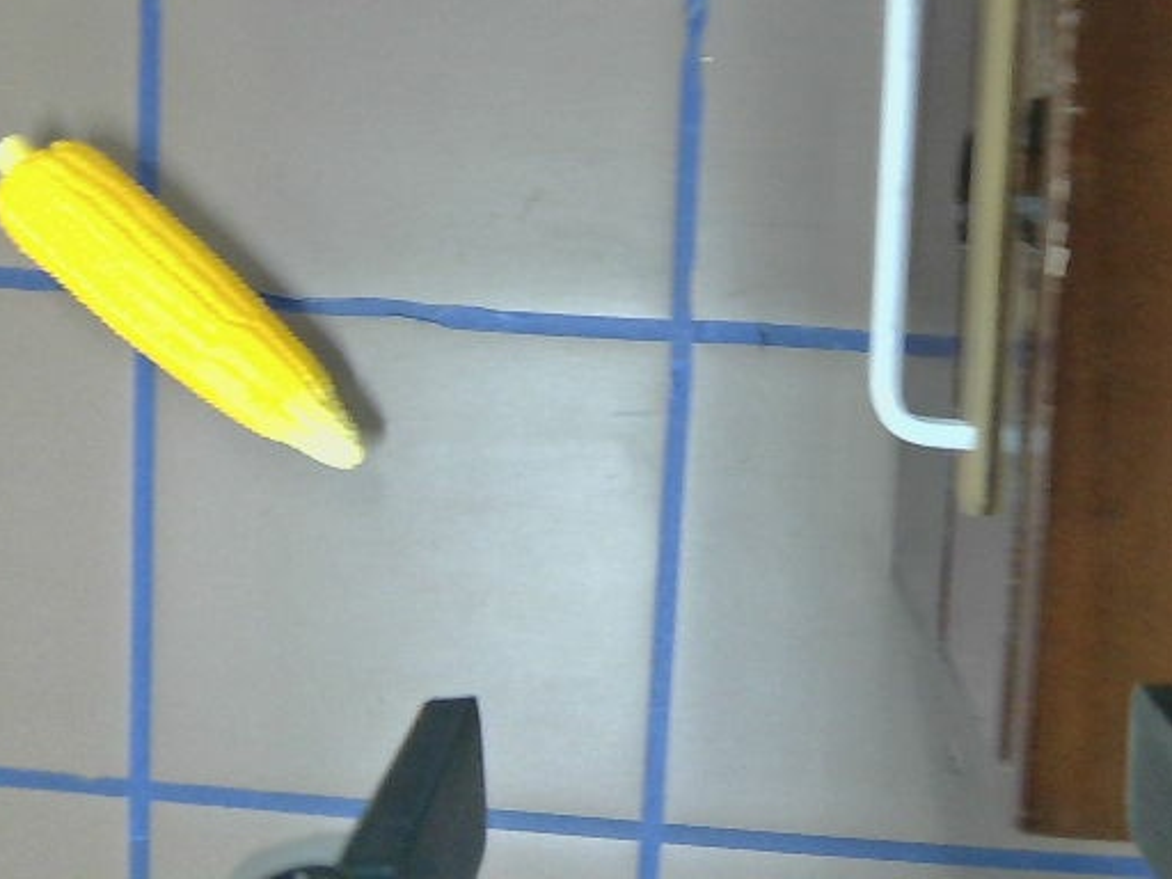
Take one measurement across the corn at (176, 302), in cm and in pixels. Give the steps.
True size ≈ 4.9 cm
Endpoints: (137, 348), (217, 257)
Apparent size = √((217 - 137)² + (348 - 257)²) = 121 px
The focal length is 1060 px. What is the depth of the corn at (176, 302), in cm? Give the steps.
Distance = focal length × true size / apparent size = 1060 × 4.9 / 121 = 42.9 cm
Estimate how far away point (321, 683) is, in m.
0.495
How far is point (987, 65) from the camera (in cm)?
30.3
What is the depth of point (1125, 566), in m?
0.269
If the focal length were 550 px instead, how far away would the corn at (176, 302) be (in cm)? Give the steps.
Distance = focal length × true size / apparent size = 550 × 4.9 / 121 = 22.3 cm
